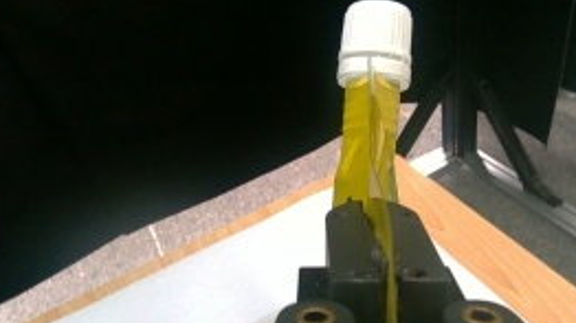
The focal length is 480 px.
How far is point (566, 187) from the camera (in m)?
1.379
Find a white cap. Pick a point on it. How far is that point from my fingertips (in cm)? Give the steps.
Where the fingertips would meet: at (364, 240), depth ≈ 11.2 cm
White cap: at (377, 20), depth ≈ 12.5 cm
Ahead = object depth − fingertip depth = 12.5 − 11.2 = 1.3 cm
Right of the fingertips ≈ 0.4 cm
Down from the fingertips ≈ -5.7 cm
Total distance = √(ahead² + right² + down²) = √(1.3² + 0.4² + (-5.7)²) = 5.9 cm
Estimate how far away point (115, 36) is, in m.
1.024
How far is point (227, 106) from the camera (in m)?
1.230
